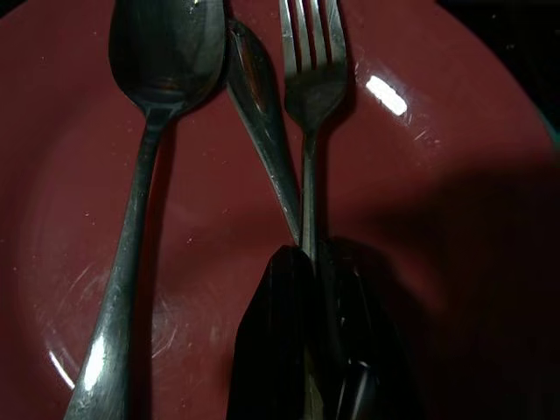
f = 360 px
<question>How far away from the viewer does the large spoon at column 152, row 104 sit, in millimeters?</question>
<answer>113</answer>
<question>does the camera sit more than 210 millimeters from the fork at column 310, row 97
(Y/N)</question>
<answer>N.</answer>
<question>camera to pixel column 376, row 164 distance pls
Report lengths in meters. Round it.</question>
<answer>0.11</answer>
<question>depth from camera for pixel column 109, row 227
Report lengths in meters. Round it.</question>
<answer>0.11</answer>
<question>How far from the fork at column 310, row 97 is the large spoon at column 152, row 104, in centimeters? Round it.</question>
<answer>5</answer>
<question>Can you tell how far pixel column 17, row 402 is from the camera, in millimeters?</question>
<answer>96</answer>
